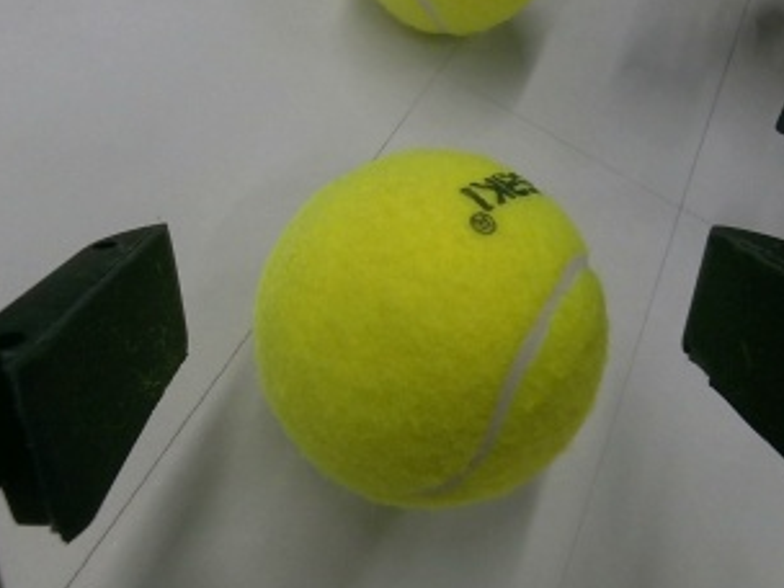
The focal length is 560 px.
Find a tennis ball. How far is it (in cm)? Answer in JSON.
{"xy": [431, 326], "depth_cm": 7.7}
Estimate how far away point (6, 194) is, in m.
0.136
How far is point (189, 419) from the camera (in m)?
0.123
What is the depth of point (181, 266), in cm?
13.7
